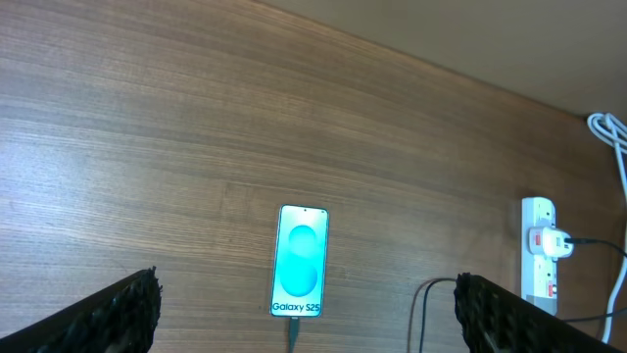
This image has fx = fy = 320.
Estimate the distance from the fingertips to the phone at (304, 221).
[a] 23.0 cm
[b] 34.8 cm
b
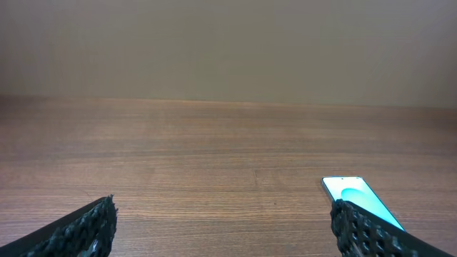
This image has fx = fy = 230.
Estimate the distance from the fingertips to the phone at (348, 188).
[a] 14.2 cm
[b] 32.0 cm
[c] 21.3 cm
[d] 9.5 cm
b
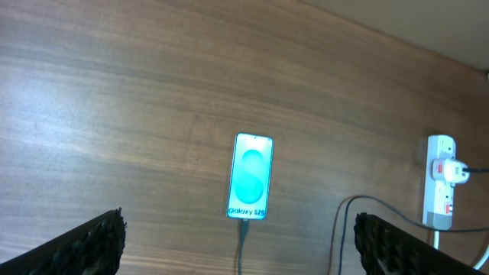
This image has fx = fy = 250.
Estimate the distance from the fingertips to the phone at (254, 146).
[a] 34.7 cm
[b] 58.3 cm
a
